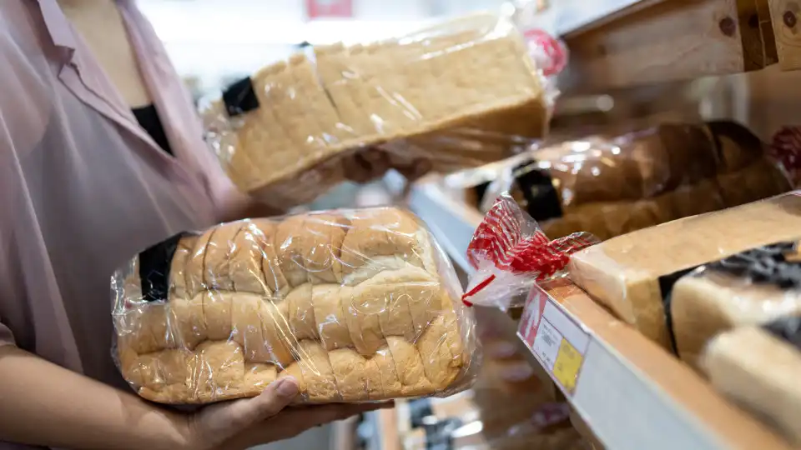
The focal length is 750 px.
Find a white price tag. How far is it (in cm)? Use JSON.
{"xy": [553, 338], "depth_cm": 46.4}
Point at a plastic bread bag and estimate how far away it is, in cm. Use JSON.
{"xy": [294, 312], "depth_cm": 55.7}
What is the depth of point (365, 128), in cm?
71.0
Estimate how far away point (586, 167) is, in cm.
69.2
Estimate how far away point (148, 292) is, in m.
0.582
